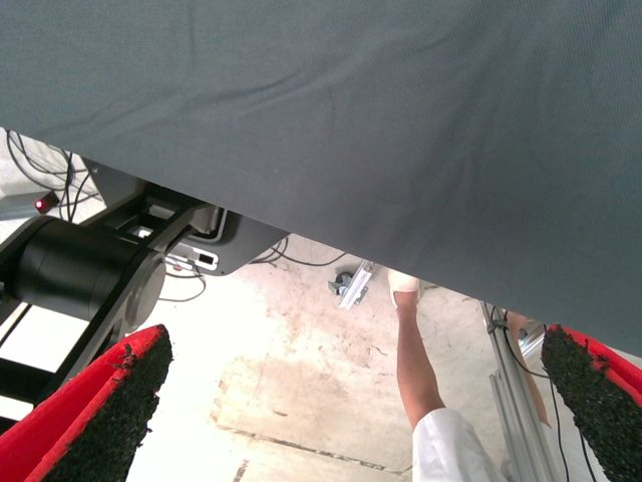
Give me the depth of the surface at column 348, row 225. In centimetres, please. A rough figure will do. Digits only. 25
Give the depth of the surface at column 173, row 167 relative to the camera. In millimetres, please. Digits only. 233
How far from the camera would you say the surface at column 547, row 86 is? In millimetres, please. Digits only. 186
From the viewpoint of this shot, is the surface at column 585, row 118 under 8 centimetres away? No.
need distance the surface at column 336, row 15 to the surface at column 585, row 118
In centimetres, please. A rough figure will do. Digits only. 13
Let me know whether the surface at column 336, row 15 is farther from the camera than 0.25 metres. No.
